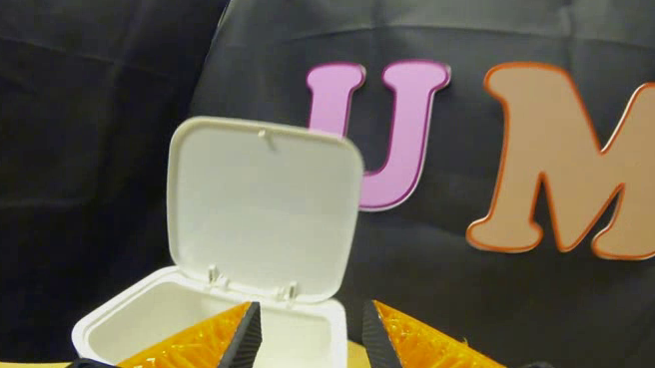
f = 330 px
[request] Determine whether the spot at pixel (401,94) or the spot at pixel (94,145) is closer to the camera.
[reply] spot at pixel (401,94)
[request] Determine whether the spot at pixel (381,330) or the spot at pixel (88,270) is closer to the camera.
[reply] spot at pixel (381,330)
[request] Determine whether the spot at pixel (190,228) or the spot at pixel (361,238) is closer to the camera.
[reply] spot at pixel (190,228)
